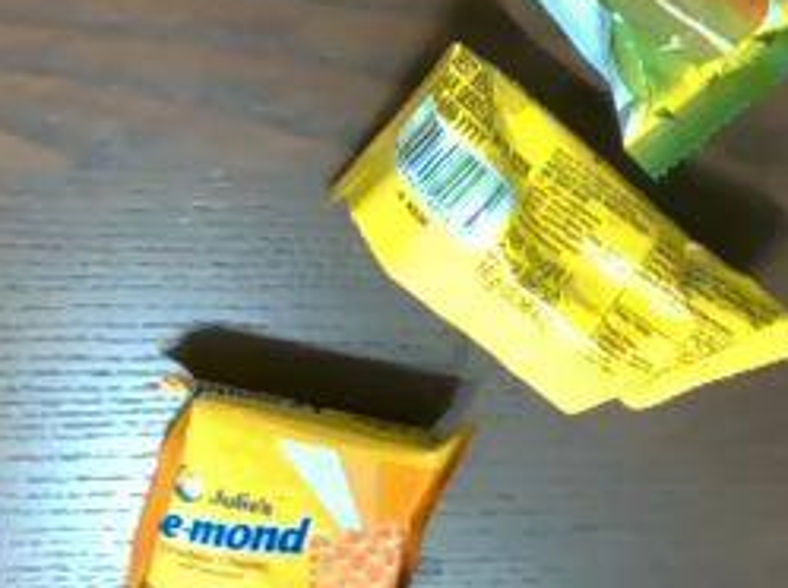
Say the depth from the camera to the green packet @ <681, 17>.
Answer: That's 218 mm.
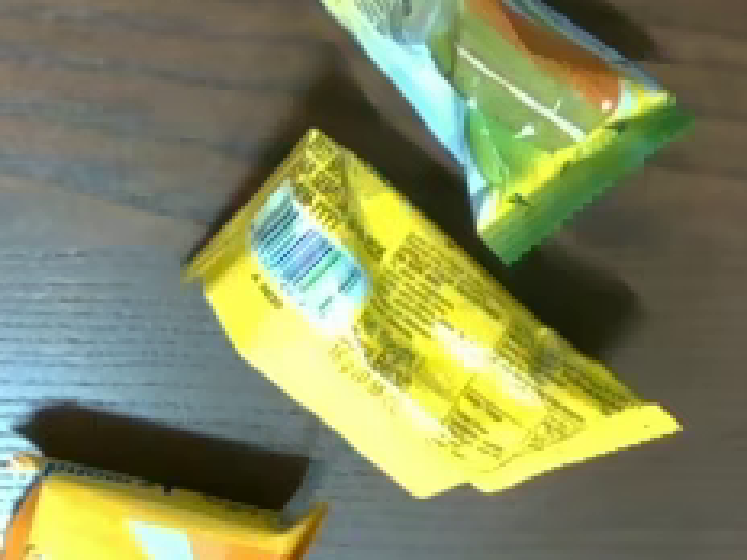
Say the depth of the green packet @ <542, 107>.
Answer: That's 228 mm.
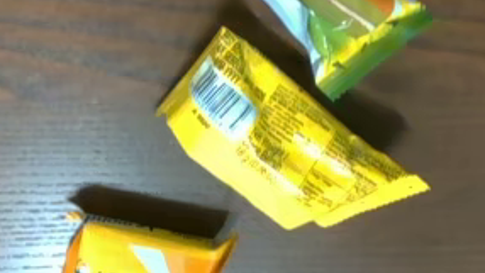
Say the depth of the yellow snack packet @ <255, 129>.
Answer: That's 221 mm.
